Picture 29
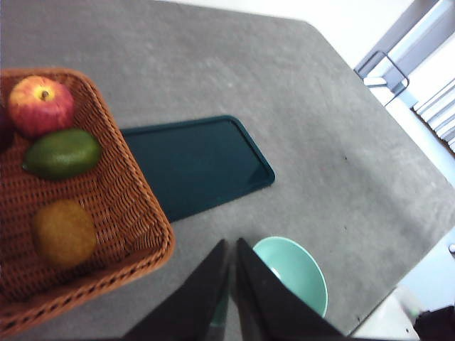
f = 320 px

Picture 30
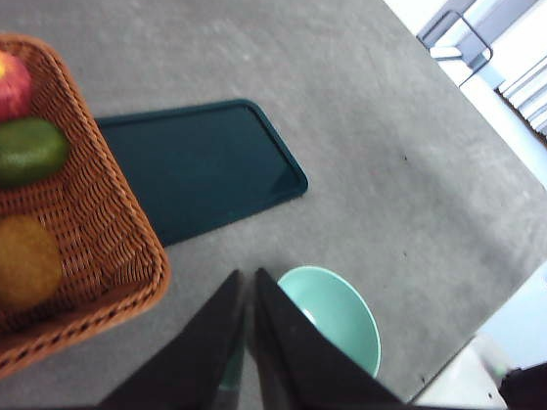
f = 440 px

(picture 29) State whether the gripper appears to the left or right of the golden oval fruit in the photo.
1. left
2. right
2
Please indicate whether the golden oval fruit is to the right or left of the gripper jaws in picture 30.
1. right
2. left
2
